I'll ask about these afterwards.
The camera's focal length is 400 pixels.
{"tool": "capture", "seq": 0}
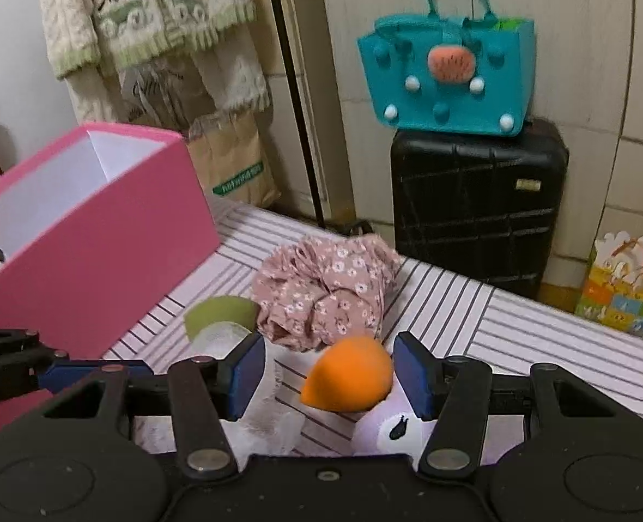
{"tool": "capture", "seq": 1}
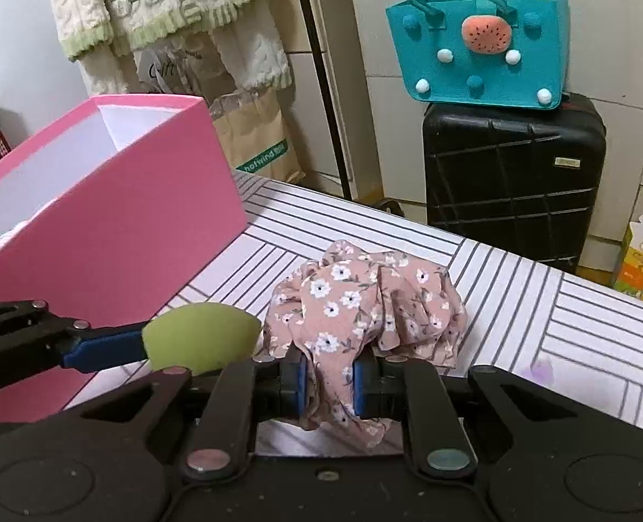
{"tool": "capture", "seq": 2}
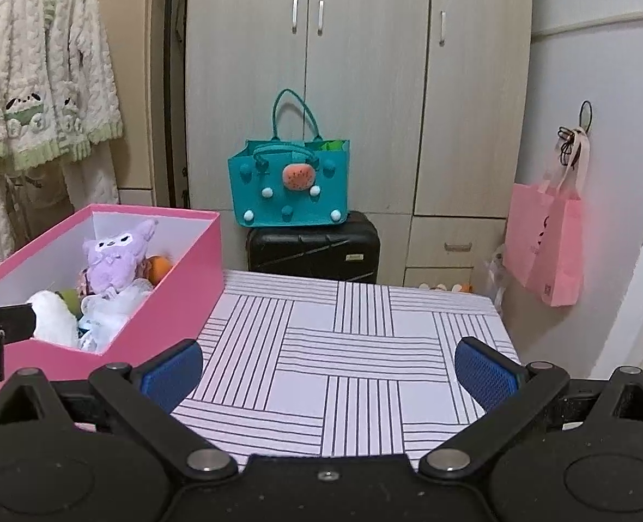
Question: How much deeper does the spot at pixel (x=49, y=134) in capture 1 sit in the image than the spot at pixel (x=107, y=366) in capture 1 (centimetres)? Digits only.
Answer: 16.5

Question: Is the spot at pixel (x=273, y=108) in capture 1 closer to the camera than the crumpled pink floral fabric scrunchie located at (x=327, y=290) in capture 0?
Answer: No.

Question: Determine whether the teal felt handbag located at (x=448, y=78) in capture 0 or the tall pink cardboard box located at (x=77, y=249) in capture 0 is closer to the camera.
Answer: tall pink cardboard box

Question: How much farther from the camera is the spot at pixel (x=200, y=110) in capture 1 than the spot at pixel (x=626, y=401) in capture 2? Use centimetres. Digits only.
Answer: 17.0

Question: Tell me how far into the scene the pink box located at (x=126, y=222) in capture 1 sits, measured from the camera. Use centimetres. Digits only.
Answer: 22.3

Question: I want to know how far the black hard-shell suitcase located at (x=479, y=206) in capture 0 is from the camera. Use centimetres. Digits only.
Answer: 73.9

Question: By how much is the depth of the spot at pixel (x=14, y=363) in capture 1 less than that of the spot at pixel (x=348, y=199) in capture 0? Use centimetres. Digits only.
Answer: 131.4

